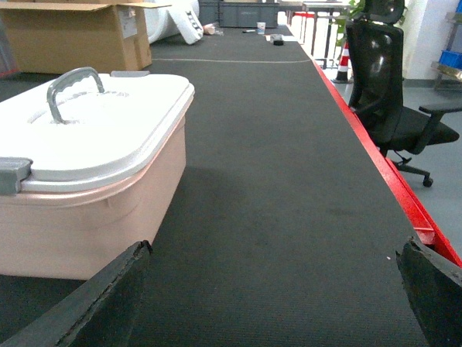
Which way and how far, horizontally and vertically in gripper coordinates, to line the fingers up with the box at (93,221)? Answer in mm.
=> left by 148 mm and down by 102 mm
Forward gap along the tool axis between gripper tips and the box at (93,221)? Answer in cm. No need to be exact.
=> 14 cm
